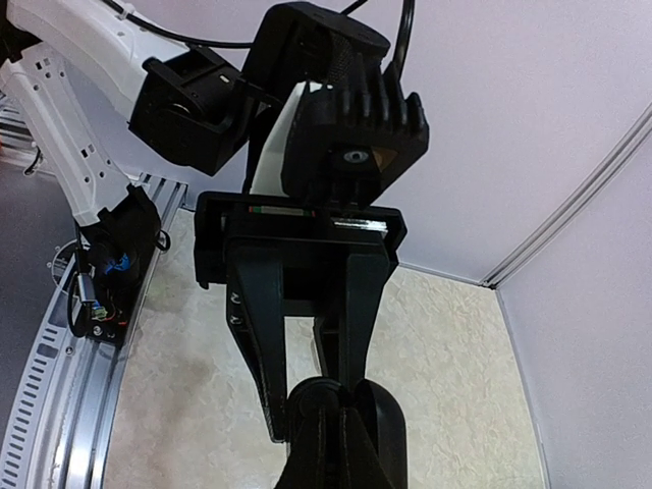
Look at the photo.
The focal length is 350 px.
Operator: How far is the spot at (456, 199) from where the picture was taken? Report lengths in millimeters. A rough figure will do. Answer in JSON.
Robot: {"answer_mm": 619}
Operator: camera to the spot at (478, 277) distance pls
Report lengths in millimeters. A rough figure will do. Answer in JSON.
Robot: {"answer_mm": 811}
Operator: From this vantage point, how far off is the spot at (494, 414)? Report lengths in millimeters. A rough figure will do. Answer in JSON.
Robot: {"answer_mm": 525}
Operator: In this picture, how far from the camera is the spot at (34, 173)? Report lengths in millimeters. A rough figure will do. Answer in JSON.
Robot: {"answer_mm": 451}
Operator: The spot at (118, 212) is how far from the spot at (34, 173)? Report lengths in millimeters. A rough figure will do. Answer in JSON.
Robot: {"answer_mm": 335}
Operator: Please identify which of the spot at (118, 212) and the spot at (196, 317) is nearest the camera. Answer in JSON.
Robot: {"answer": "spot at (118, 212)"}
